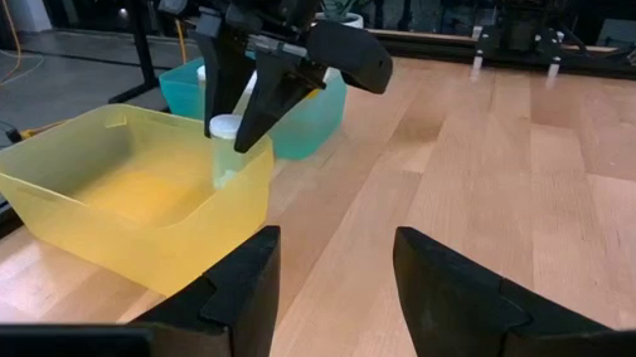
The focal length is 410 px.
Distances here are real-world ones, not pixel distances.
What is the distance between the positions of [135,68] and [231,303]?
3.510m

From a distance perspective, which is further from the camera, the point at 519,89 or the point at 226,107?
the point at 519,89

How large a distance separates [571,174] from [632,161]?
7.2cm

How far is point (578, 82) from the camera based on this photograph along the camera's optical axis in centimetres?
58.6

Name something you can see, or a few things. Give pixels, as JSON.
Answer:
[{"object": "yellow bin", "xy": [122, 205]}]

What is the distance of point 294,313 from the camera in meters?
0.252

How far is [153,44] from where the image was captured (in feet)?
11.512

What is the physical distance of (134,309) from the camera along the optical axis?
0.830ft

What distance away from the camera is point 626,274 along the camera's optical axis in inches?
11.08

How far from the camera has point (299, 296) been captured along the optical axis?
0.864 ft

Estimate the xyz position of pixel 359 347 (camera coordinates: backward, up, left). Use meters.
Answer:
(-0.232, -0.096, -0.023)

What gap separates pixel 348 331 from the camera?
242mm

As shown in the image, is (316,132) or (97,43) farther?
(97,43)

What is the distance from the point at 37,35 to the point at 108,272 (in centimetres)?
488.2

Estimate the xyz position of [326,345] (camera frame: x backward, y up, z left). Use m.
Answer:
(-0.233, -0.095, -0.005)

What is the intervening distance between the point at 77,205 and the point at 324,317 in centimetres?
16.4

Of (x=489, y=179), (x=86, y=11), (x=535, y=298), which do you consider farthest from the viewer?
(x=86, y=11)

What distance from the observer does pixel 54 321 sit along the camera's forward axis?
24.7cm
